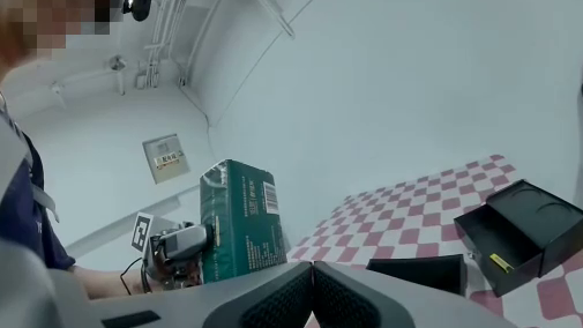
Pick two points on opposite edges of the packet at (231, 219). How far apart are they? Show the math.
True size ≈ 10.4 cm
Opposite edges: (200, 222), (279, 216)
Apparent size = √((279 - 200)² + (222 - 216)²) = 79 px
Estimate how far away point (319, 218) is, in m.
1.575
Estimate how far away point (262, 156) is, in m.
1.743
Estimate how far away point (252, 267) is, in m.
0.183
